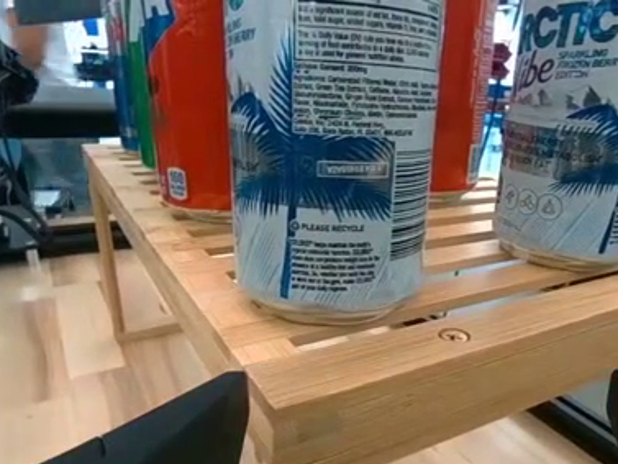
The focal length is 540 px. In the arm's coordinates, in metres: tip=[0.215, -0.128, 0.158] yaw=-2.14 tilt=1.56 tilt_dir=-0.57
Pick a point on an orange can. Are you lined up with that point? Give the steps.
Orange can: pixel (186, 59)
Going straight down, the gripper lands: below the image
Offset right in the image ≈ -0.090 m
Offset up in the image ≈ 0.126 m
Image right, in the arm's axes = (cos(yaw), sin(yaw)) = (cos(-2.14), sin(-2.14)) = (-0.539, -0.842)
Image up, in the arm's axes = (-sin(yaw), cos(yaw)) = (0.842, -0.539)
Move = offset right × image right + offset up × image up = -0.090 × (-0.539, -0.842) + 0.126 × (0.842, -0.539) = (0.155, 0.008) m
New position = tip + move = (0.215, -0.128) + (0.155, 0.008) = (0.370, -0.120) m
Distance to move = √(0.155² + 0.008²) = 0.155 m
Lined up (within 0.02 m)? 0.155 ≥ 0.02, so no
